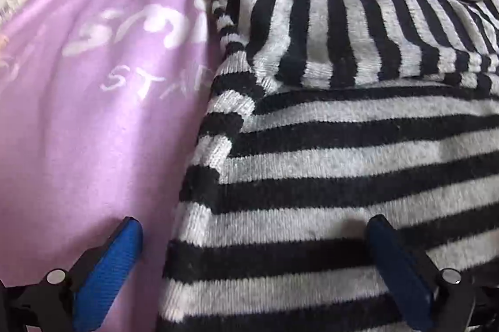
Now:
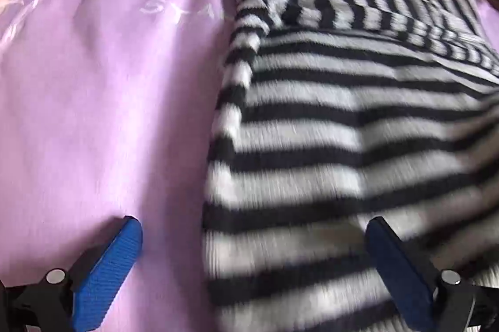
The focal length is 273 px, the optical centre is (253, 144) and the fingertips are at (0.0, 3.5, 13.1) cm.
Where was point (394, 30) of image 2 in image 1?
[441, 73]
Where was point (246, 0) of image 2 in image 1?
[225, 61]
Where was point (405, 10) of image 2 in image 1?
[454, 34]
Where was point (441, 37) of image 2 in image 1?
out of view
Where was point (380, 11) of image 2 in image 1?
[421, 47]
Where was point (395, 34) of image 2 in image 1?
[442, 77]
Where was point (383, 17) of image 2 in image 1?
[426, 58]
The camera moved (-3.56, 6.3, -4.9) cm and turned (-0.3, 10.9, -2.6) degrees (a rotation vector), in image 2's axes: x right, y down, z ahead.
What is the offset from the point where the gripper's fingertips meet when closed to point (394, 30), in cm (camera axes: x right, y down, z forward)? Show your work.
Match in image 1: (441, 73)
Lens distortion: too large to triangulate
Estimated depth ~ 20.9 cm
Right of the camera ~ 12.8 cm
Down from the camera ~ -10.4 cm
Offset = (right, down, depth) - fingertips = (12.8, -10.4, 20.9) - (0.0, 3.5, 13.1) = (12.8, -13.9, 7.8) cm
Between the fingers? no
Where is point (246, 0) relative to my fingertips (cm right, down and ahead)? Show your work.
Match in image 1: (225, 61)
Lens distortion: significant, but it mostly cancels in the depth
With the camera's turn undone = (225, 61) rotated by (0.3, -10.9, 2.6) degrees = (175, 54)
Disparity in x = 175 - 246 = -71 px
Pixels from centre = 175 - 253 = -78 px
Depth = (focal length * move right - pixels from centre * move ahead) / disparity = (273 * (-3.56) - (-78) * (-4.9)) / (-71) = (-971.88 - 382.2) / (-71) = -1354.08 / (-71) = 19.1 cm
Right of the camera ~ -0.5 cm
Down from the camera ~ -11.3 cm
Offset = (right, down, depth) - fingertips = (-0.5, -11.3, 19.1) - (0.0, 3.5, 13.1) = (-0.5, -14.8, 6.0) cm
Between the fingers? no
